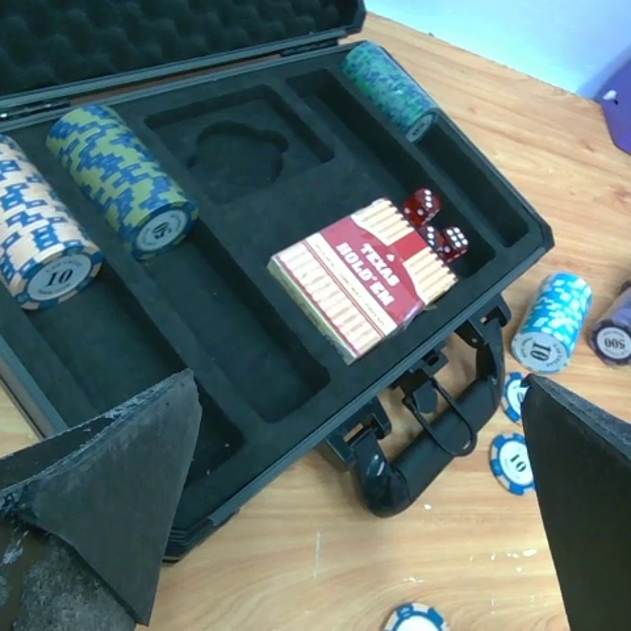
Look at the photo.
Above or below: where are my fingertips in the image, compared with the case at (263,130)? Below
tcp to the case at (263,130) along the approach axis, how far 0.231 m
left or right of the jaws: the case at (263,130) Left
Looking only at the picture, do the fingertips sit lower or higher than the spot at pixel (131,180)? Lower
